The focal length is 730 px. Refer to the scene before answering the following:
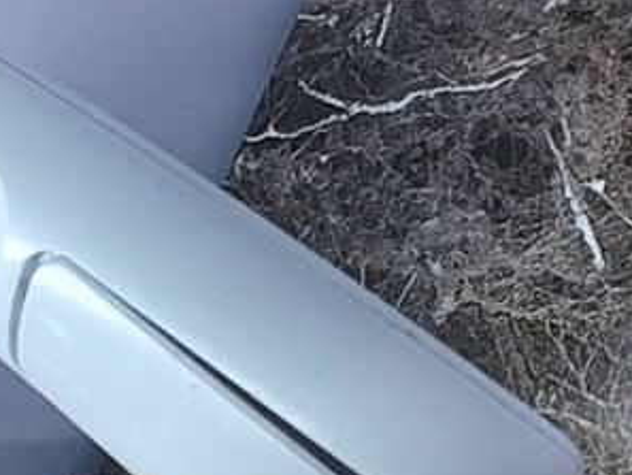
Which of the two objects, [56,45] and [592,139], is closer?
[592,139]

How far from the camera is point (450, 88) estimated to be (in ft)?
1.41

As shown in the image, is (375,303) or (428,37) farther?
(428,37)

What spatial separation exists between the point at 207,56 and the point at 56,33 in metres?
0.14

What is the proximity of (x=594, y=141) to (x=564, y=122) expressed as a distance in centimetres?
2.3

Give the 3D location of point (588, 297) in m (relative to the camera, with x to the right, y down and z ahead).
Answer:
(0.120, 0.024, 0.306)

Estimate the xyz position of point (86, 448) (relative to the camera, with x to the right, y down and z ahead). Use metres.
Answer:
(-0.215, 0.197, 0.641)

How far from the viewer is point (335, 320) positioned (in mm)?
83

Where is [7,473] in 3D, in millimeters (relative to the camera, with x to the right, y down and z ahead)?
(-284, 216, 605)

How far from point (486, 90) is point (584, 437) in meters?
0.21

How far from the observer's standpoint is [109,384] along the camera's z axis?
8.8cm

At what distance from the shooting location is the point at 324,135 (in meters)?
0.52

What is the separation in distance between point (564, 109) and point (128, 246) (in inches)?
12.49

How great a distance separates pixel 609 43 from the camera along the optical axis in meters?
0.35

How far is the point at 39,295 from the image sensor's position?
87 mm

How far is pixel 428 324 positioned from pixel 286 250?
296mm

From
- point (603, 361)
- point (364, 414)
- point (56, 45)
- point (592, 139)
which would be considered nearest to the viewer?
point (364, 414)

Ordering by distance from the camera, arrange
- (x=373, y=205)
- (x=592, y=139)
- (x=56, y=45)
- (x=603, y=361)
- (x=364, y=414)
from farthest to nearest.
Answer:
(x=56, y=45)
(x=373, y=205)
(x=592, y=139)
(x=603, y=361)
(x=364, y=414)

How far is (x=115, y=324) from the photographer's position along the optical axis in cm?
8.4

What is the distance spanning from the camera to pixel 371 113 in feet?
1.58

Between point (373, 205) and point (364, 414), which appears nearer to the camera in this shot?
point (364, 414)

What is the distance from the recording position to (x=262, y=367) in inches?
3.17

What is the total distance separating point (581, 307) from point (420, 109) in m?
0.18
